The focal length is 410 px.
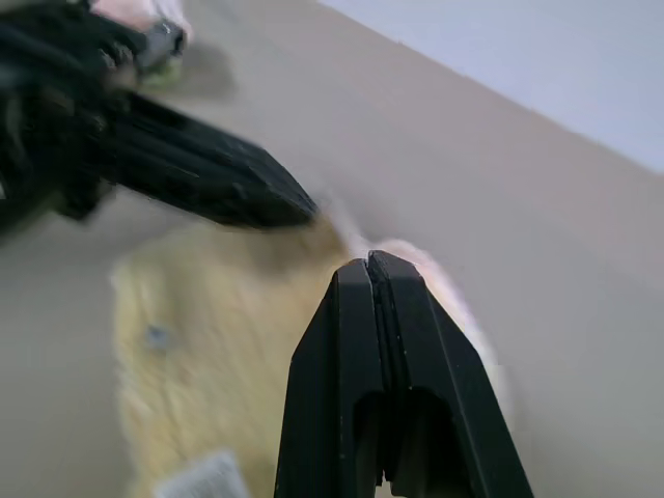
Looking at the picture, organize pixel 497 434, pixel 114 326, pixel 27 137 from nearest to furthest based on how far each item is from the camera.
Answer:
1. pixel 497 434
2. pixel 27 137
3. pixel 114 326

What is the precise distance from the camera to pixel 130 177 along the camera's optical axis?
0.124 m

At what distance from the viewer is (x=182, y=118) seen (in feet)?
0.433

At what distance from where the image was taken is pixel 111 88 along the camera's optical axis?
0.117 m

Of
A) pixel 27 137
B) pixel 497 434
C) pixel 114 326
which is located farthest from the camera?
pixel 114 326

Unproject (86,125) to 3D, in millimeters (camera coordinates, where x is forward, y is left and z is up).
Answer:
(113, 67, 34)

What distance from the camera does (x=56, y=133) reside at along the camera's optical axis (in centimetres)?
11.0

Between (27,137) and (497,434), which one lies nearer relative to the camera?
(497,434)

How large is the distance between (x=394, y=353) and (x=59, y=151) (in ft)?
0.351

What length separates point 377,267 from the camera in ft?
0.272

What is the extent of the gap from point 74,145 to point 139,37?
0.046 m

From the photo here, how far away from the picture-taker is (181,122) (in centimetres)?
13.1

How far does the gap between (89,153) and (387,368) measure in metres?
0.107

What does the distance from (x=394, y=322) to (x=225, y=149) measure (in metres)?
0.089

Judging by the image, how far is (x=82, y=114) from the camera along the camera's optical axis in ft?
0.362

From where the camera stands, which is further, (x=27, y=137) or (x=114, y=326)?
(x=114, y=326)

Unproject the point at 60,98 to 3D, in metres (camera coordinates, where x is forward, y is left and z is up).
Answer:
(0.104, 0.069, 0.039)

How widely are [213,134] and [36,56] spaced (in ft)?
0.162

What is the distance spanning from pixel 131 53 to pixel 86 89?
0.088 ft

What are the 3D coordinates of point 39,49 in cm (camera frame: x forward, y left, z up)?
(10.3, 7.3, 5.1)

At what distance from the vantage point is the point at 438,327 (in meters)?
0.068

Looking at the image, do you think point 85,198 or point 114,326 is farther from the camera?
point 114,326

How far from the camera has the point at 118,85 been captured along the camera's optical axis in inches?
4.74
